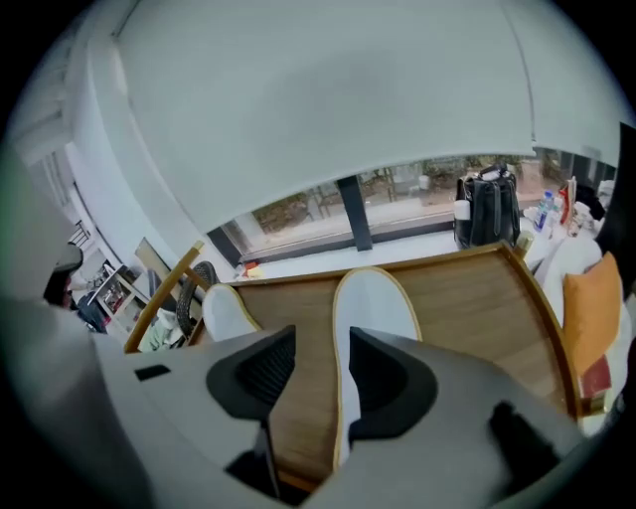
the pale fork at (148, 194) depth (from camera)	Pale fork not found
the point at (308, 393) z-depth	145 mm
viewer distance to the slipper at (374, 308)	182 mm
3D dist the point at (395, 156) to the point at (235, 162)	584 mm
